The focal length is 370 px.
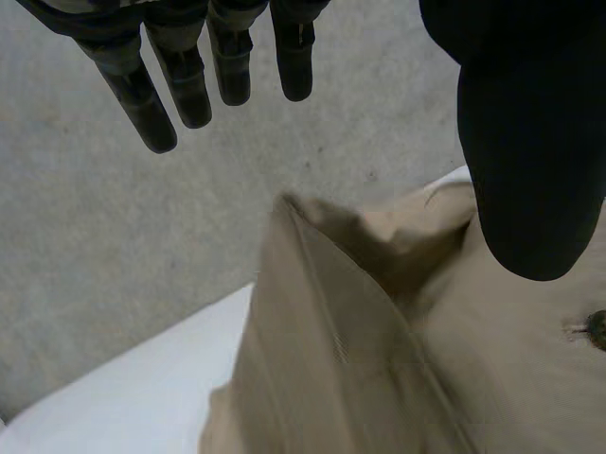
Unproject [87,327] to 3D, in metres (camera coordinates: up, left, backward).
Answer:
(-0.171, 0.377, -0.643)

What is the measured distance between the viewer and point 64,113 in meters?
0.584

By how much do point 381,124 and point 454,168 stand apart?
0.683 ft

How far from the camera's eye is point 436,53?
0.763m

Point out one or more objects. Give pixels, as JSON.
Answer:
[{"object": "cloth", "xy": [380, 377]}]

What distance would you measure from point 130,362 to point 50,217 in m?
0.273

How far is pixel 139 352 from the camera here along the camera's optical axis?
64.1cm

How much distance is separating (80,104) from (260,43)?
12.46 inches

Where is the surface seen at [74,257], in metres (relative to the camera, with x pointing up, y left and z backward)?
(-0.047, 0.386, -0.621)

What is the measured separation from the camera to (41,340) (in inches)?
24.59

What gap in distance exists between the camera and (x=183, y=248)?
26.42 inches

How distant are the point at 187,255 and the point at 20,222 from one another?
263 mm

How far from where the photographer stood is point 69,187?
603mm

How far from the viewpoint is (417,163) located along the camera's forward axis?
78.9cm

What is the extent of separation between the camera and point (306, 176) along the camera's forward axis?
0.720 m
